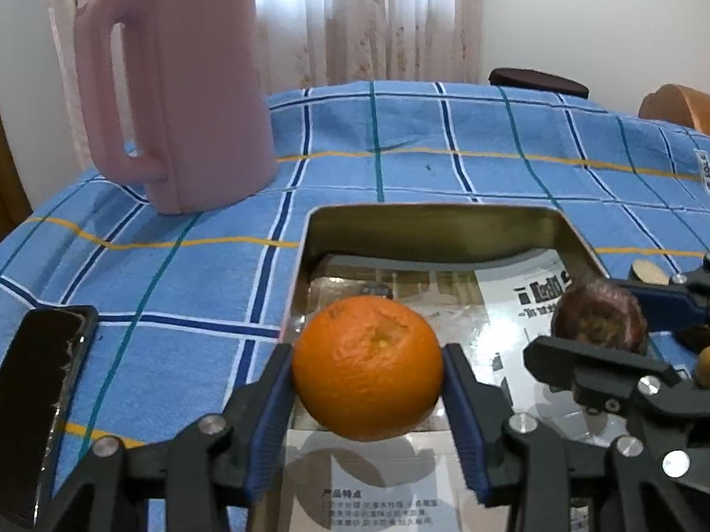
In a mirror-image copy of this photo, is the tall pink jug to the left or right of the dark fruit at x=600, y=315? right
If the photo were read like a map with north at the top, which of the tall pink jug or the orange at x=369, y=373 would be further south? the orange
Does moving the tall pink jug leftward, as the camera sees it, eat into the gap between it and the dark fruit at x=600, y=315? no
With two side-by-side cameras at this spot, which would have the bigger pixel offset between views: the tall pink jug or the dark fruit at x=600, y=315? the dark fruit
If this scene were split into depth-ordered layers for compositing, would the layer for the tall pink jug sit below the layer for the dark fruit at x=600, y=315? yes
